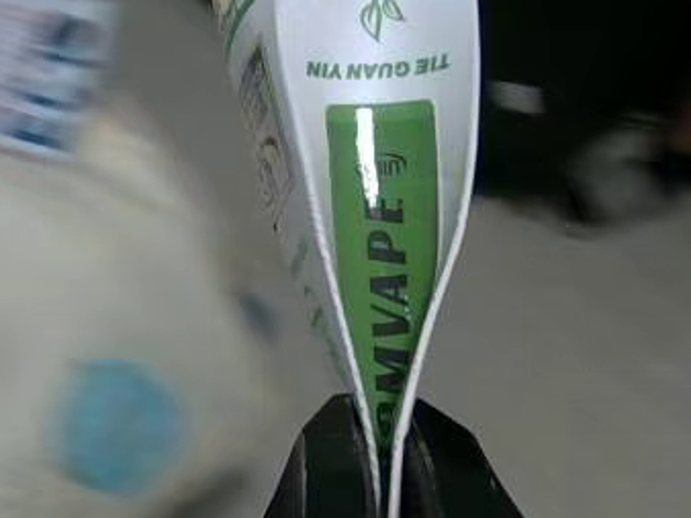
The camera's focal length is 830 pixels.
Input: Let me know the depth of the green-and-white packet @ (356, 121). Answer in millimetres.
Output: 117 millimetres
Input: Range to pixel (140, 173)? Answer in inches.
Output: 21.5 inches
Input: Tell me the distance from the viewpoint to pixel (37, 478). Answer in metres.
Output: 0.458 metres
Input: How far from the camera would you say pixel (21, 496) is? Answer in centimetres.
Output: 45.1 centimetres
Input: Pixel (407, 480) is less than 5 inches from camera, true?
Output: yes
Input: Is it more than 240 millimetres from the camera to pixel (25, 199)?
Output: yes
